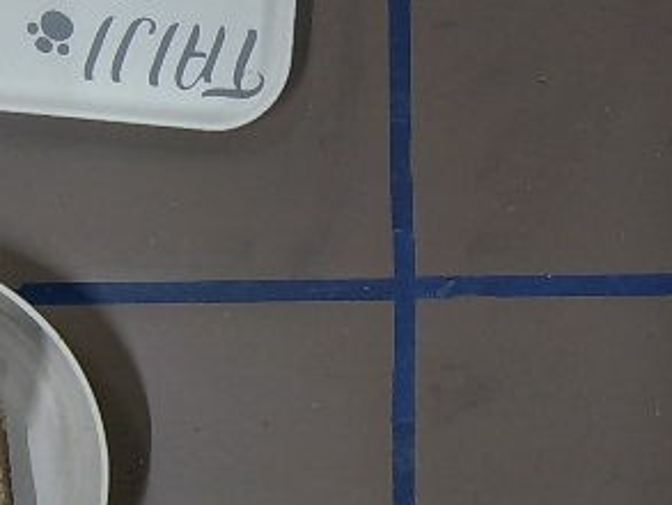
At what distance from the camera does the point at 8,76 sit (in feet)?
1.576

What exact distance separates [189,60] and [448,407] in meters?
0.196

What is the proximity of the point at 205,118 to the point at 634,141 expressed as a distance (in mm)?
194

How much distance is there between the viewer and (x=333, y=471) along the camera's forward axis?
491mm

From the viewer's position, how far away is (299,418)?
490mm

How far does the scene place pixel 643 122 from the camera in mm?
479

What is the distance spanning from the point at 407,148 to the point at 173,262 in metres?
0.118

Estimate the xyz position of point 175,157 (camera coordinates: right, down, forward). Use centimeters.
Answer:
(-7.2, -4.3, 48.3)

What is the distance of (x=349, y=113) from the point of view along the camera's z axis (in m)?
0.481

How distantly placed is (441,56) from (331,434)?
0.588 ft

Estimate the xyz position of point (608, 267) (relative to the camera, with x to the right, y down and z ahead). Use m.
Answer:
(0.125, 0.007, 0.483)

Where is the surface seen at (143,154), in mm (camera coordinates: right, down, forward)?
(-87, -44, 483)

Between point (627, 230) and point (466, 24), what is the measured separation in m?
0.119

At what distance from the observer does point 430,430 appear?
48.9 cm

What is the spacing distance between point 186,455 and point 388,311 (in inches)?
4.48

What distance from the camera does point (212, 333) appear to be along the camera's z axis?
488 millimetres

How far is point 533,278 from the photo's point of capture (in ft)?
1.588

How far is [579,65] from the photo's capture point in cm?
47.8
